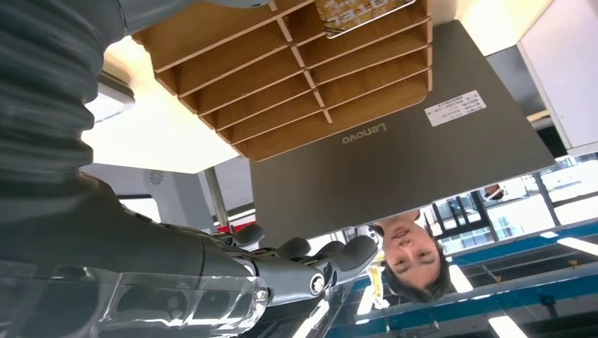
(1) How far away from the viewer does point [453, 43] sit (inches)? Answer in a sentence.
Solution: Point [453, 43] has a depth from the camera of 15.9 inches.
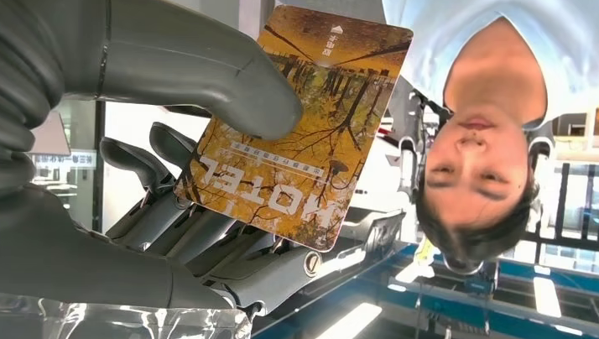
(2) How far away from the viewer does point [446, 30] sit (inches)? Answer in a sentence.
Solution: Point [446, 30] has a depth from the camera of 23.3 inches.
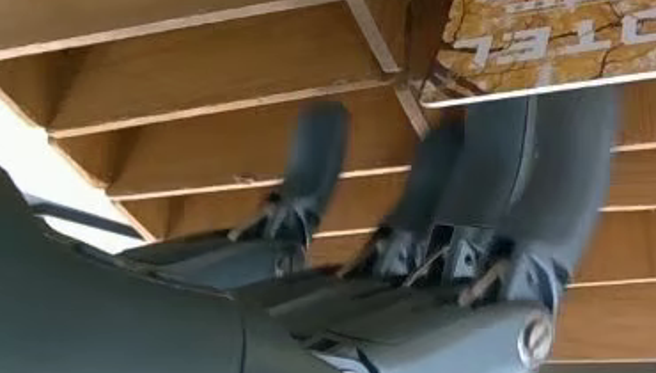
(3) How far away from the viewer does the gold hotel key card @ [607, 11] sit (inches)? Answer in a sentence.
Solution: The gold hotel key card @ [607, 11] has a depth from the camera of 4.4 inches.
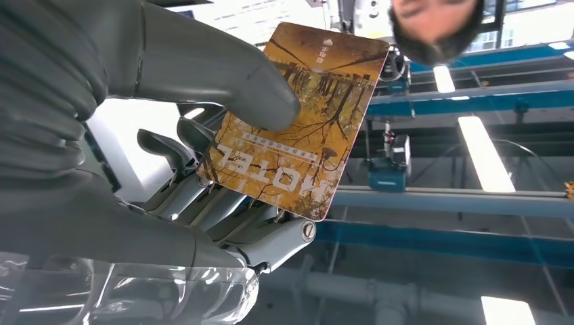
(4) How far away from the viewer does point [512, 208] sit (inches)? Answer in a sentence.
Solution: Point [512, 208] has a depth from the camera of 72.1 inches.
